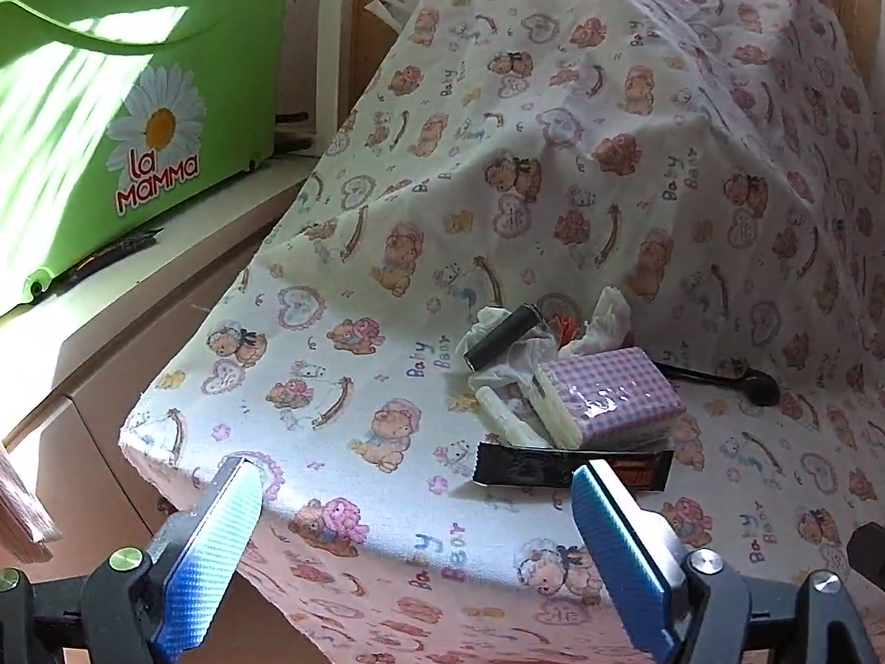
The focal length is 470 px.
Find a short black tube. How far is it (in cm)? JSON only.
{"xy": [504, 336], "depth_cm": 26.1}
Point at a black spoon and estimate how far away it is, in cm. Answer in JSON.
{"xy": [749, 383], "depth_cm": 26.7}
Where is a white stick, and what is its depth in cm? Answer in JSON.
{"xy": [504, 417], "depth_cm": 23.5}
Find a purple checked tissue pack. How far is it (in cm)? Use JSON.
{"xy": [615, 393], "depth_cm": 22.1}
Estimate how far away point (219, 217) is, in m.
0.386
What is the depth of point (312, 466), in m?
0.210
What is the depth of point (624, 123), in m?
0.272
